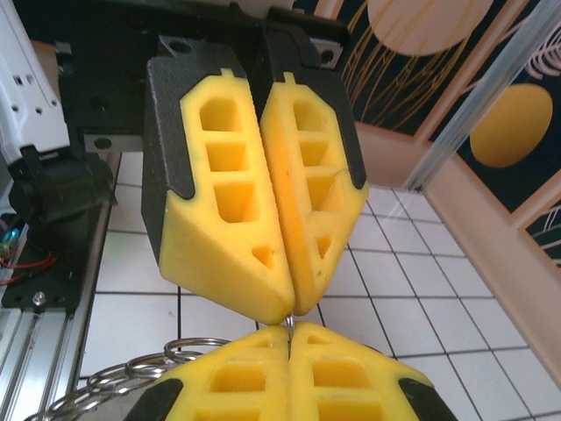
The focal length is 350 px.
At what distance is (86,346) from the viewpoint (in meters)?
0.366

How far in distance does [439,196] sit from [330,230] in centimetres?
88.3

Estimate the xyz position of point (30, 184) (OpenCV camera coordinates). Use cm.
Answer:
(-24.3, -2.9, 33.3)

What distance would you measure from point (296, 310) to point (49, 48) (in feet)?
2.208

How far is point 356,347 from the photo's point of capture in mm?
74

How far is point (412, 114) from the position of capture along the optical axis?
791 mm

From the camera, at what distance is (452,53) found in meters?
0.702

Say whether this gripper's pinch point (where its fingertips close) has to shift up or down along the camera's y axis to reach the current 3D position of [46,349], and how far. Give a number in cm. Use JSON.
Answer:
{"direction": "down", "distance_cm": 10.5}

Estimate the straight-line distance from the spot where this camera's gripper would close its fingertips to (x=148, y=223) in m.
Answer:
0.054

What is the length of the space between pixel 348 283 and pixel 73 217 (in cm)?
40.4

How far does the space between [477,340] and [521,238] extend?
0.807 ft

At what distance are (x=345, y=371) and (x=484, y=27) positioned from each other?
820 millimetres

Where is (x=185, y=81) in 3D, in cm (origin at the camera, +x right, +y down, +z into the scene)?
(-2.4, -3.3, 8.7)

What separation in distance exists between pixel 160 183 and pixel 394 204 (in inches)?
30.25

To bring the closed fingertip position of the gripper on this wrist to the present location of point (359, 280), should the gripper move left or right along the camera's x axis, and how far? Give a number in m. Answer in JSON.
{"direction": "right", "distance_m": 0.131}

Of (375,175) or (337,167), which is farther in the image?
(375,175)

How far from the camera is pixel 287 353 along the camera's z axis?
72 millimetres

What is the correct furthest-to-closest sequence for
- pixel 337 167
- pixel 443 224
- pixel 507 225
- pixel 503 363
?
pixel 443 224
pixel 507 225
pixel 503 363
pixel 337 167

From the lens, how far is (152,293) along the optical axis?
43.6 cm

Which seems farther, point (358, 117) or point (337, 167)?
point (358, 117)

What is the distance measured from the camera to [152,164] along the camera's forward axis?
3.47 inches

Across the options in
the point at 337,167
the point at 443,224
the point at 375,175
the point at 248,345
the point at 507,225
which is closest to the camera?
the point at 248,345

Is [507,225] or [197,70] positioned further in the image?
[507,225]

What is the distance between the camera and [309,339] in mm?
80

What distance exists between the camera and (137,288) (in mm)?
434

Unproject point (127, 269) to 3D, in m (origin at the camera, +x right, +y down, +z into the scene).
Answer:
(-0.198, 0.072, 0.447)

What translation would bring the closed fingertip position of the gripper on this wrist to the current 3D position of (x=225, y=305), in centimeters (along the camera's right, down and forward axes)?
(-1.7, -1.0, 0.1)
